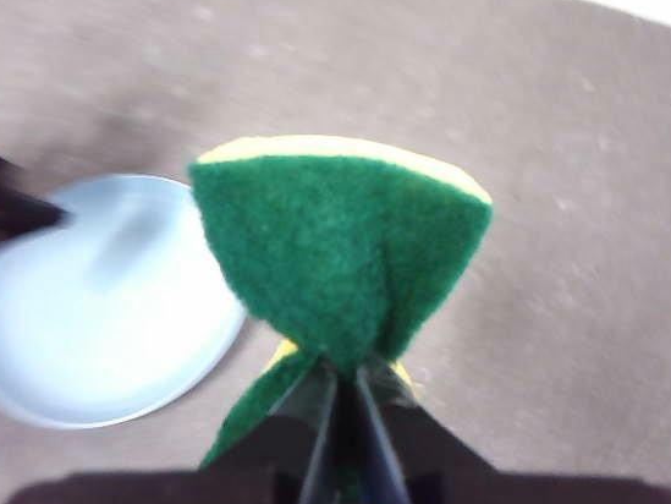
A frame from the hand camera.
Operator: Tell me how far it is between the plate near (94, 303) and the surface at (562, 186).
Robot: 39.2 centimetres
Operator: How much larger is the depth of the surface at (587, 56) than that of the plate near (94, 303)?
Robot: 13.2 centimetres
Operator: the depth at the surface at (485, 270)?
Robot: 43.7 centimetres
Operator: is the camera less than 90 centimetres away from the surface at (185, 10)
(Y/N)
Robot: Y
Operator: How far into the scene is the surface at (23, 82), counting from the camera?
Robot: 52.0 centimetres
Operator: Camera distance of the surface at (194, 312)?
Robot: 41.2 centimetres
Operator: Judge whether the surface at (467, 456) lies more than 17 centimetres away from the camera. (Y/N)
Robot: N
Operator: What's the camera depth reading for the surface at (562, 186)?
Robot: 47.4 centimetres
